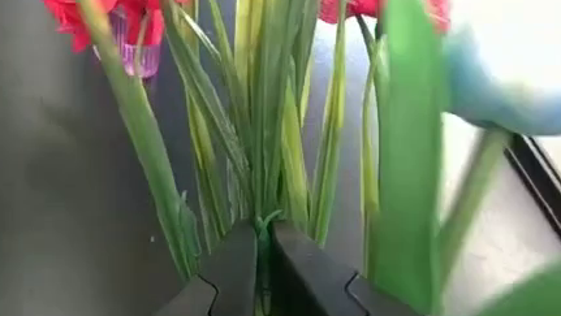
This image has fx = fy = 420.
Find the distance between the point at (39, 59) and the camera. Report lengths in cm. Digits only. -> 36.0
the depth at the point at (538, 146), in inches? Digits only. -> 20.2
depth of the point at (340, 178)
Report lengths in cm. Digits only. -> 40.7
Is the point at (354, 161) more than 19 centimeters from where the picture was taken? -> Yep
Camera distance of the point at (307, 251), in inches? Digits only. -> 3.4
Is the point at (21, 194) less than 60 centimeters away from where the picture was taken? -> Yep
